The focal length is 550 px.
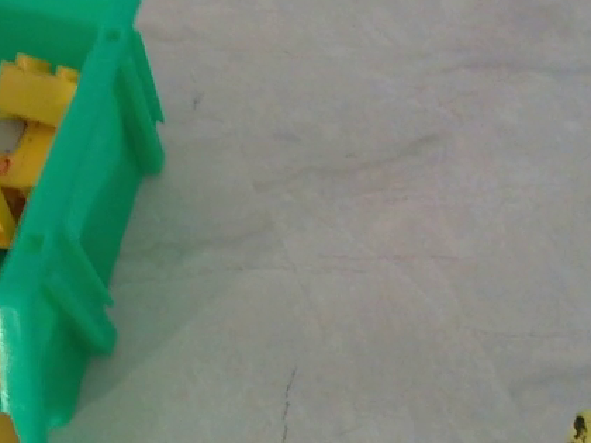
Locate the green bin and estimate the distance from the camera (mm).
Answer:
(66,246), 161 mm

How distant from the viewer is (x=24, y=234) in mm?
152

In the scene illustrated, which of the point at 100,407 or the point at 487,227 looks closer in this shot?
the point at 100,407

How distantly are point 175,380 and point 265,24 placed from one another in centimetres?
21.4

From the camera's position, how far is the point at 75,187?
167 mm

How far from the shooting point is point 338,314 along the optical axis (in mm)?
224

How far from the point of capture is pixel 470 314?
0.224 m

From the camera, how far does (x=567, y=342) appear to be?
0.712 ft

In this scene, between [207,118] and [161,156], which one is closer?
[161,156]

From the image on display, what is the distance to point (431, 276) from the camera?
23.4 centimetres

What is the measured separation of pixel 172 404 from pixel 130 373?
0.021 m

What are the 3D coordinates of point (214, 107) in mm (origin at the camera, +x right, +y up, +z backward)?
(-42, 59, -288)

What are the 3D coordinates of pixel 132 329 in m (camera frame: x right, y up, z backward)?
(-0.065, -0.044, -0.220)

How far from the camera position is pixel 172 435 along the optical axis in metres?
0.197

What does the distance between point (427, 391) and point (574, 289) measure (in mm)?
79

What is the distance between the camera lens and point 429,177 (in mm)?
263

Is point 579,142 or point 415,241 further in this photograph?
point 579,142

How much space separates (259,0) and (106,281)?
0.204m
